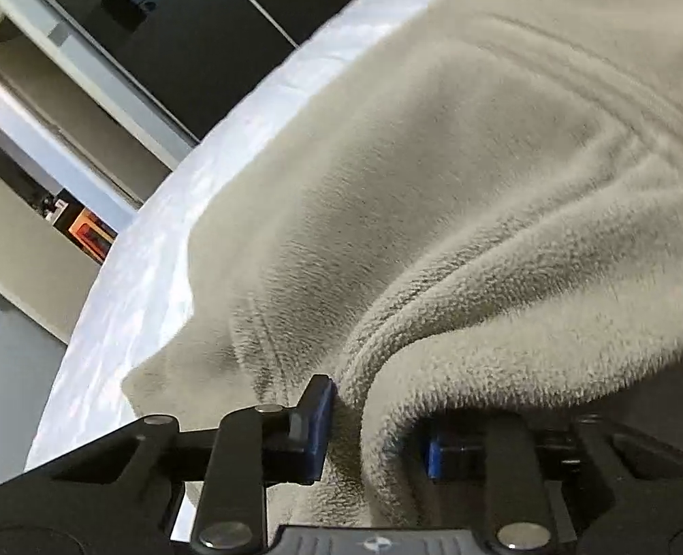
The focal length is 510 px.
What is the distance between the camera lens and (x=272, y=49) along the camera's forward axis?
7.561 feet

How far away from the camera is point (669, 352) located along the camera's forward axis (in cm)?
9.2

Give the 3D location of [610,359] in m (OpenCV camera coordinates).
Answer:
(0.058, 0.018, 0.097)

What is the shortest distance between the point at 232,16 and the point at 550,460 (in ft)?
8.331

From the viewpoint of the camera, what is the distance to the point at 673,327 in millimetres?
95

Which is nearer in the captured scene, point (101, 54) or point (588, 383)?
point (588, 383)

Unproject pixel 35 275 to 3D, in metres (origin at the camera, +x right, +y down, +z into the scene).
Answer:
(-1.464, -0.001, 2.095)

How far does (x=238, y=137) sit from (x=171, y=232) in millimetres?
279

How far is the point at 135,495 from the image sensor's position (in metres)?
0.069

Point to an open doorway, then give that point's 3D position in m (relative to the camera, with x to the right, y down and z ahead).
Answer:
(32,138), at (-2.337, -1.016, 3.182)

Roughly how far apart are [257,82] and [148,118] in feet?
1.901

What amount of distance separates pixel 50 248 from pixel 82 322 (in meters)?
1.513

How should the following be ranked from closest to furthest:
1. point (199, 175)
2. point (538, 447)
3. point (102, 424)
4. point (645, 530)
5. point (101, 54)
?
1. point (645, 530)
2. point (538, 447)
3. point (102, 424)
4. point (199, 175)
5. point (101, 54)

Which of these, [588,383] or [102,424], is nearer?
[588,383]

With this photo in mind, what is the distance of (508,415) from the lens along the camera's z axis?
95 mm

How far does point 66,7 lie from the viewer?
1981 millimetres

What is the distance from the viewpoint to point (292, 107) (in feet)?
3.114

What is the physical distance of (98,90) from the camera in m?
2.183

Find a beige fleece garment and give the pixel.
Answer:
(544, 166)
